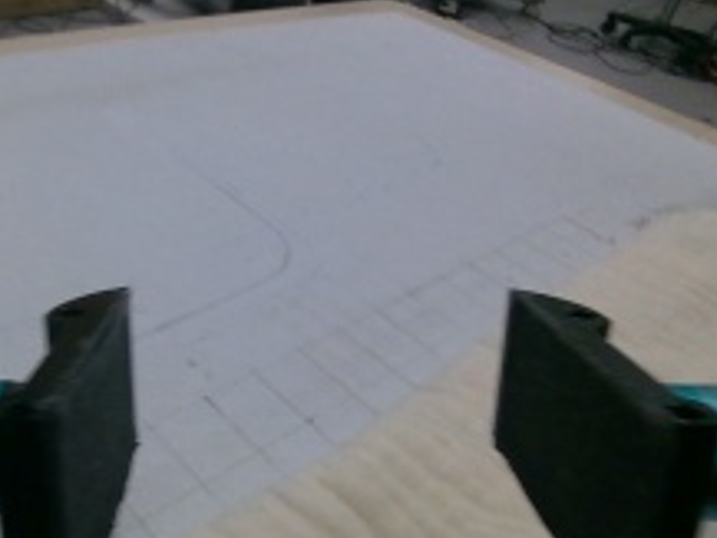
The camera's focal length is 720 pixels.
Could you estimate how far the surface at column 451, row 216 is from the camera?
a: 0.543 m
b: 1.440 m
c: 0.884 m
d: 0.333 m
d
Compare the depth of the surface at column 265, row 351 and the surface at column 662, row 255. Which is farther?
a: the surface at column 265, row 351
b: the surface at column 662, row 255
b
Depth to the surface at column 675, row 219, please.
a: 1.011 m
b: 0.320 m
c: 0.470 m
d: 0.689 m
b
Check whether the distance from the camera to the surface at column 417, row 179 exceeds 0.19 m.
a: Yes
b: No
a
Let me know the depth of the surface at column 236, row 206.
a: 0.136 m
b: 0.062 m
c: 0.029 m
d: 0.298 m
d
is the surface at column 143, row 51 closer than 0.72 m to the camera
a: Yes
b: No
a
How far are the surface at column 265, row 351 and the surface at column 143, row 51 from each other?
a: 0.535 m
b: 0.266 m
b
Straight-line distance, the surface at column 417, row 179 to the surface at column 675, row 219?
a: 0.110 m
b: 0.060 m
a
